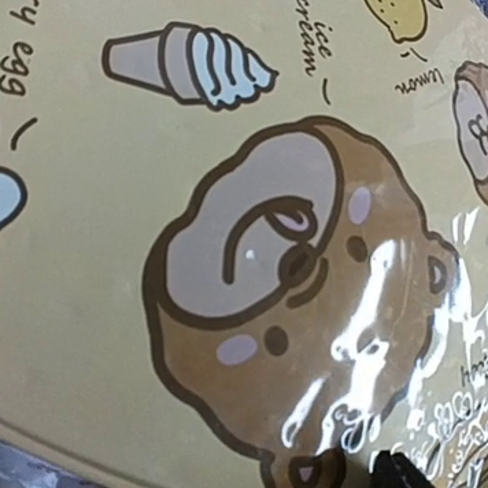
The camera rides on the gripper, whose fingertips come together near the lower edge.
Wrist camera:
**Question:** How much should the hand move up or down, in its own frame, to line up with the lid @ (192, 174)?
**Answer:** Up: 6.0 centimeters.

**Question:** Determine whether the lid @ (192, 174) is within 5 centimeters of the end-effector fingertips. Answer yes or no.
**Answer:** No.

